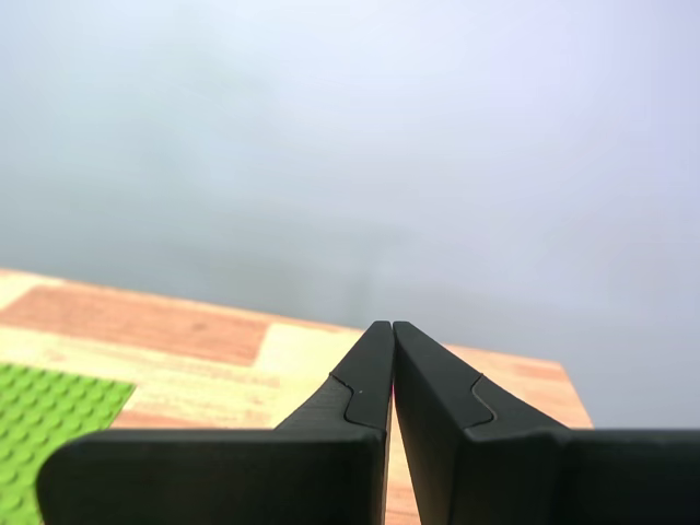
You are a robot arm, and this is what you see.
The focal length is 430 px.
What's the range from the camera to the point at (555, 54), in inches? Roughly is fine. Approx. 33 in
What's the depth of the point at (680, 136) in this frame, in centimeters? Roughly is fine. Approx. 89 cm
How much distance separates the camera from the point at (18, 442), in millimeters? Approx. 337 mm
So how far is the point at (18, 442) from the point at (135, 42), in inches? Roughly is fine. Approx. 33 in
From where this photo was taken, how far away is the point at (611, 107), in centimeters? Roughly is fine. Approx. 87 cm
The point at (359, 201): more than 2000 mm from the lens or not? No
